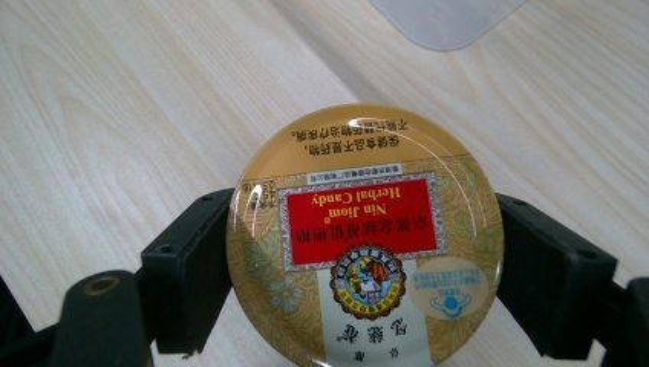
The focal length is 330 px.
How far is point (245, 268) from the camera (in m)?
0.08
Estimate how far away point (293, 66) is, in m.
0.18
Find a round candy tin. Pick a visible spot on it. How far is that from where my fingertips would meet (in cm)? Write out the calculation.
Where the fingertips would meet: at (350, 202), depth ~ 11.2 cm
Round candy tin: at (366, 225), depth ~ 7.7 cm
Ahead = object depth - fingertip depth = 7.7 - 11.2 = -3.5 cm
Right of the fingertips ~ 0.1 cm
Down from the fingertips ~ 0.3 cm
Total distance = sqrt(ahead**2 + right**2 + down**2) = sqrt((-3.5)**2 + 0.1**2 + 0.3**2) = 3.5 cm
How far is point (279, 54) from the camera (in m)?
0.19
